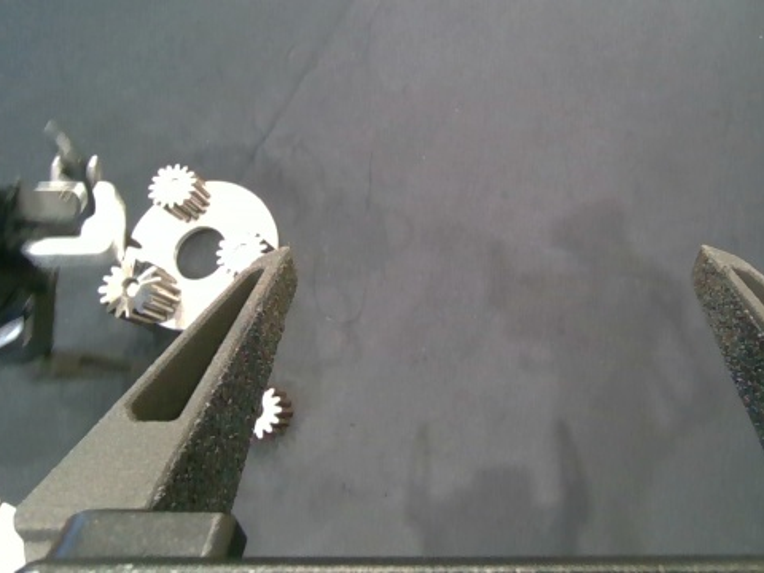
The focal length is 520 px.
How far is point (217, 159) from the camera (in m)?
0.491
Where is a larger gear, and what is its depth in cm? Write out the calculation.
Pixel: (140, 295)
Opposite edges: (130, 321), (149, 265)
Apparent span = √((149 − 130)² + (321 − 265)²) = 59 px
Physical span ≈ 4.8 cm
Distance from the camera = focal length × physical span ÷ apparent span = 520 × 4.8 ÷ 59 = 42.3 cm
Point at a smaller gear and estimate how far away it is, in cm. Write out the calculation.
Pixel: (179, 193)
Opposite edges: (167, 210), (194, 174)
Apparent span = √((194 − 167)² + (210 − 174)²) = 45 px
Physical span ≈ 3.8 cm
Distance from the camera = focal length × physical span ÷ apparent span = 520 × 3.8 ÷ 45 = 43.9 cm
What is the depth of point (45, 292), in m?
0.334
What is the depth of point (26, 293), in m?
0.322
